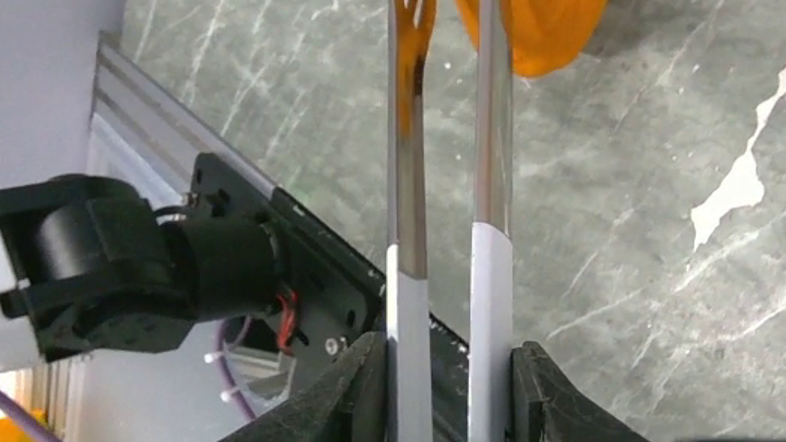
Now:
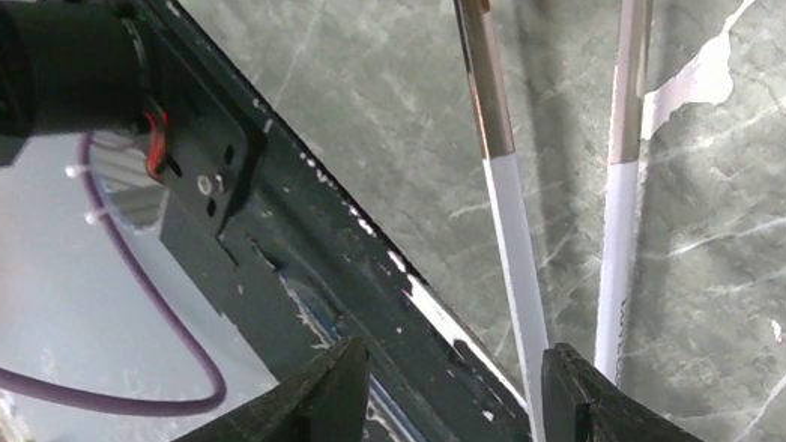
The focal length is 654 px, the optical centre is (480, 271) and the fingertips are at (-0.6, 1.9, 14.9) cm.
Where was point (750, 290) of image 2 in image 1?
out of view
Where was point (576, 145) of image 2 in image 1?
[647, 258]
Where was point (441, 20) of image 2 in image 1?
[521, 181]
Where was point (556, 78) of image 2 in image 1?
[622, 209]
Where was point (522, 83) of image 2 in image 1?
[594, 217]
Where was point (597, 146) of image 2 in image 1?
[664, 256]
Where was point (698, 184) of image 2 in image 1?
[754, 270]
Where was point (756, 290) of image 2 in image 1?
out of view
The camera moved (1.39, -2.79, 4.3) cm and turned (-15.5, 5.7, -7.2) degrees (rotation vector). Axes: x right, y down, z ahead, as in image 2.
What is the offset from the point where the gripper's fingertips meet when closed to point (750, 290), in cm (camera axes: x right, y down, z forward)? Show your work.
Same point in image 1: out of view, so can't triangulate
Estimated depth: about 19.5 cm
Right of the camera = (x - centre x) * depth / focal length = (750 - 480) * 19.5 / 654 = 8.1 cm
Down from the camera = (y - centre y) * depth / focal length = (290 - 271) * 19.5 / 654 = 0.6 cm
Offset = (right, down, depth) - fingertips = (8.1, 0.6, 19.5) - (-0.6, 1.9, 14.9) = (8.7, -1.3, 4.6) cm
If I closed now, would that point be between the fingertips? no
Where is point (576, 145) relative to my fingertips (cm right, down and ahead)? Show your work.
Same point in image 1: (647, 258)
Lens distortion: small
Corrected for the turn = (647, 258) rotated by (15.5, -5.7, 7.2) degrees = (596, 96)
Shift in y = 96 - 145 = -49 px
Pixels from centre = 96 - 271 = -175 px
Depth = (focal length * move down - pixels from centre * move ahead) / shift = (654 * (-2.79) - (-175) * 4.3) / (-49) = (-1824.66 - (-752.5)) / (-49) = -1072.16 / (-49) = 21.9 cm
Right of the camera = (x - centre x) * depth / focal length = (576 - 480) * 21.9 / 654 = 3.2 cm
Down from the camera = (y - centre y) * depth / focal length = (145 - 271) * 21.9 / 654 = -4.2 cm
Offset = (right, down, depth) - fingertips = (3.2, -4.2, 21.9) - (-0.6, 1.9, 14.9) = (3.8, -6.1, 7.0) cm
If I closed now, would that point be between the fingertips? no
